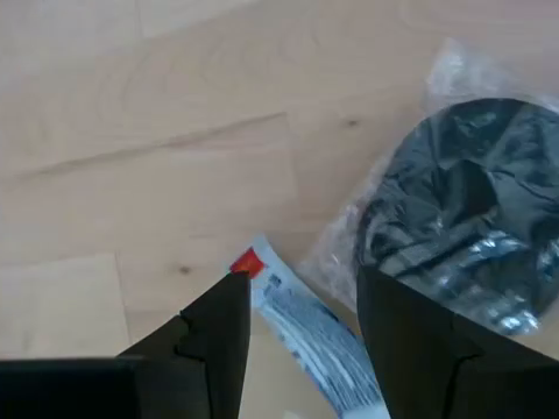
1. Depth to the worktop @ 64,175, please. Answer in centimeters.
18.5
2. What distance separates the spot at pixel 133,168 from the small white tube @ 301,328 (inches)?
4.2
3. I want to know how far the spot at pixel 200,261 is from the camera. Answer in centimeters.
17.3
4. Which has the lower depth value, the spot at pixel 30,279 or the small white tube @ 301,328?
small white tube @ 301,328
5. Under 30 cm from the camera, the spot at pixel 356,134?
Yes
